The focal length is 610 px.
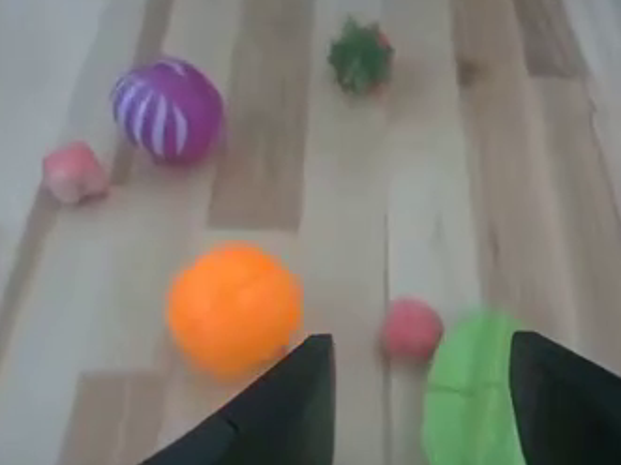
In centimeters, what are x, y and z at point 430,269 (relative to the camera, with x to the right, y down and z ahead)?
(5.8, 1.8, 28.8)

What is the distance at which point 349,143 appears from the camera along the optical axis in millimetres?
333

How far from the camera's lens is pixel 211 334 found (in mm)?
231

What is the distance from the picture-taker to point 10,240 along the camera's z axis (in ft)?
0.999

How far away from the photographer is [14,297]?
28.7 centimetres

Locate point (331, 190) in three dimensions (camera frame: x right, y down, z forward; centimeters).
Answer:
(1.1, -2.1, 31.6)

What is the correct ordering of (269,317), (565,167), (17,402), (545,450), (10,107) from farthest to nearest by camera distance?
(10,107)
(565,167)
(17,402)
(269,317)
(545,450)

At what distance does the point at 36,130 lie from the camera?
1.126 ft

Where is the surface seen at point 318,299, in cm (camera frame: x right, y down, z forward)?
(0.4, 3.1, 28.1)

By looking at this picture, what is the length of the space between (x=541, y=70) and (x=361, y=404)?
23.4cm

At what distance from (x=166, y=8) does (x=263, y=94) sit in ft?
0.328

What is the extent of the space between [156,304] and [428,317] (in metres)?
0.123

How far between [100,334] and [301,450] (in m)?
0.222

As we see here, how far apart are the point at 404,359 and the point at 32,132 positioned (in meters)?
0.232

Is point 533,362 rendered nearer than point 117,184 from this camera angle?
Yes

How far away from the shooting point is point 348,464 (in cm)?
24.0

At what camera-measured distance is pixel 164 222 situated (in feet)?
1.011

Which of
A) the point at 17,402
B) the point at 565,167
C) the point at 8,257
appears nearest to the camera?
the point at 17,402

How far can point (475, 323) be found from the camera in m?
0.242

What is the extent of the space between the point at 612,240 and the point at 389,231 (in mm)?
113

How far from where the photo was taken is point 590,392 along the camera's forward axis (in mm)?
76

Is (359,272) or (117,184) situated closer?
(359,272)
